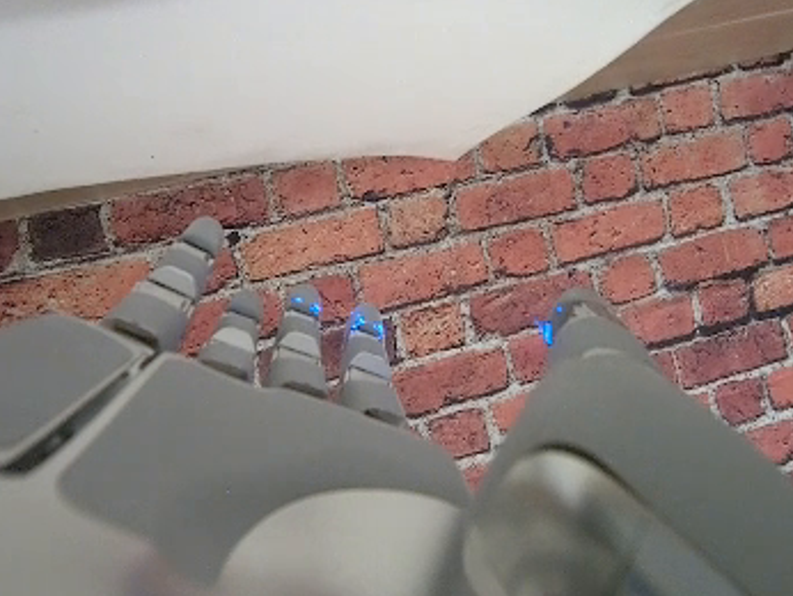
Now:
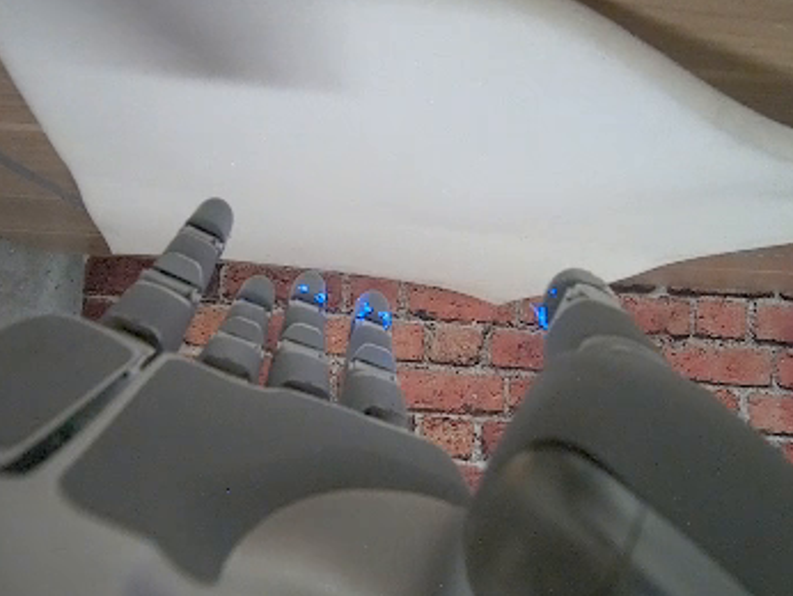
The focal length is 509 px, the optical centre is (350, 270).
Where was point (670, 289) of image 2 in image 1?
[632, 90]
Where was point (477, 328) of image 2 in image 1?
[438, 194]
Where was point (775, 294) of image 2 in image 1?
[734, 66]
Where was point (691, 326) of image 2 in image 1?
[660, 124]
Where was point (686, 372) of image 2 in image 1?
[665, 176]
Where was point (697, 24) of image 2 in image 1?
out of view
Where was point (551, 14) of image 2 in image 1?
out of view
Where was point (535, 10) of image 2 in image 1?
out of view
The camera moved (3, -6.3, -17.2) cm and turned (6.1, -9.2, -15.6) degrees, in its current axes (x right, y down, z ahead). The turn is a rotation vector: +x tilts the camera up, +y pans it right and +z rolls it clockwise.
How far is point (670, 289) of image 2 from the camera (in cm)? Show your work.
Same point in image 1: (632, 90)
Lens distortion: small, but non-square pixels can throw off triangulation
Depth: about 85.5 cm
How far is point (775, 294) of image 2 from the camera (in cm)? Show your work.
Same point in image 1: (734, 66)
Lens distortion: small, but non-square pixels can throw off triangulation
Depth: about 85.7 cm
